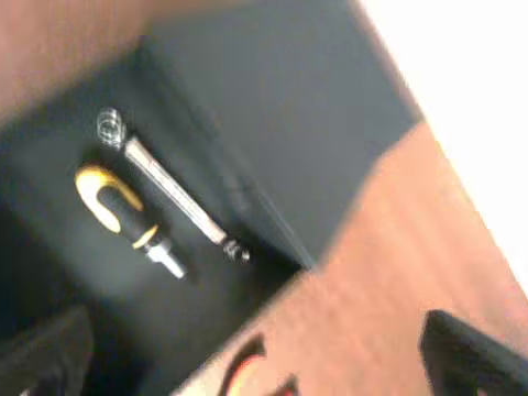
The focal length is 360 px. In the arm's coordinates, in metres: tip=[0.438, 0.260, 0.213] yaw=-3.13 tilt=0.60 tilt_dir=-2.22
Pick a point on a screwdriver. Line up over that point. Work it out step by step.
Screwdriver: pixel (121, 218)
Going straight down, the gripper lands at: (156, 248)
Gap right in the image ≈ -0.027 m
Gap up in the image ≈ 0.024 m
Image right, in the arm's axes = (cos(yaw), sin(yaw)) = (cos(-3.13), sin(-3.13)) = (-1.000, -0.012)
Image up, in the arm's axes = (-sin(yaw), cos(yaw)) = (0.012, -1.000)
Move = gap right · image right + gap up · image up = -0.027 · (-1.000, -0.012) + 0.024 · (0.012, -1.000) = (0.027, -0.024) m
New position = tip + move = (0.438, 0.260) + (0.027, -0.024) = (0.465, 0.236) m
Distance to move = √(0.027² + (-0.024)²) = 0.036 m
Lined up before moving (within 0.02 m)? 0.036 ≥ 0.02, so no
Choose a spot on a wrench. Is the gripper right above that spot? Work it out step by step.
Wrench: pixel (176, 198)
Going straight down, the gripper lands at: (156, 248)
Gap right in the image ≈ 0.016 m
Gap up in the image ≈ 0.040 m
Image right, in the arm's axes = (cos(yaw), sin(yaw)) = (cos(-3.13), sin(-3.13)) = (-1.000, -0.012)
Image up, in the arm's axes = (-sin(yaw), cos(yaw)) = (0.012, -1.000)
Move = gap right · image right + gap up · image up = 0.016 · (-1.000, -0.012) + 0.040 · (0.012, -1.000) = (-0.016, -0.040) m
New position = tip + move = (0.438, 0.260) + (-0.016, -0.040) = (0.422, 0.220) m
Distance to move = √((-0.016)² + (-0.040)²) = 0.043 m
Lined up (within 0.02 m)? 0.043 ≥ 0.02, so no
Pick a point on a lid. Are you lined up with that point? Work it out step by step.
Lid: pixel (270, 121)
Going straight down, the gripper lands at: (156, 248)
Gap right in the image ≈ 0.078 m
Gap up in the image ≈ 0.099 m
Image right, in the arm's axes = (cos(yaw), sin(yaw)) = (cos(-3.13), sin(-3.13)) = (-1.000, -0.012)
Image up, in the arm's axes = (-sin(yaw), cos(yaw)) = (0.012, -1.000)
Move = gap right · image right + gap up · image up = 0.078 · (-1.000, -0.012) + 0.099 · (0.012, -1.000) = (-0.077, -0.100) m
New position = tip + move = (0.438, 0.260) + (-0.077, -0.100) = (0.361, 0.160) m
Distance to move = √((-0.077)² + (-0.100)²) = 0.126 m
Lined up (within 0.02 m)? 0.126 ≥ 0.02, so no
